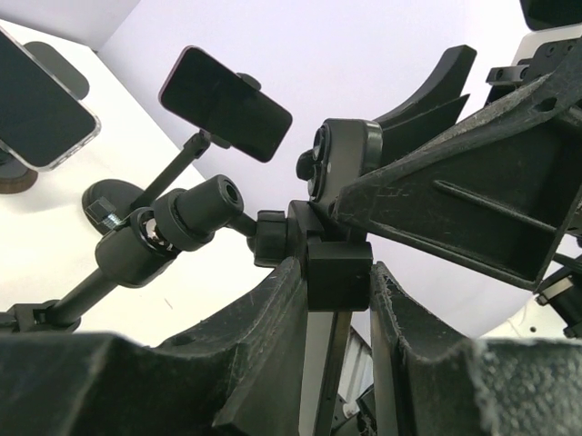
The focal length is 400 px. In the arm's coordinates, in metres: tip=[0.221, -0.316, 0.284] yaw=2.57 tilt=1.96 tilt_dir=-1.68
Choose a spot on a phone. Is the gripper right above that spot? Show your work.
Phone: pixel (38, 123)
Spot straight below the gripper: (338, 266)
Offset right in the picture ≈ -0.226 m
Offset up in the picture ≈ 0.228 m
Picture right, in the arm's axes = (cos(yaw), sin(yaw)) = (cos(2.57), sin(2.57)) = (-0.841, 0.541)
Picture up, in the arm's axes = (-sin(yaw), cos(yaw)) = (-0.541, -0.841)
Move = offset right × picture right + offset up × picture up = -0.226 × (-0.841, 0.541) + 0.228 × (-0.541, -0.841) = (0.067, -0.314) m
Target = tip + move = (0.221, -0.316) + (0.067, -0.314) = (0.288, -0.630) m
Distance to move = √(0.067² + (-0.314)²) = 0.321 m
Lined up (within 0.02 m)? 0.321 ≥ 0.02, so no
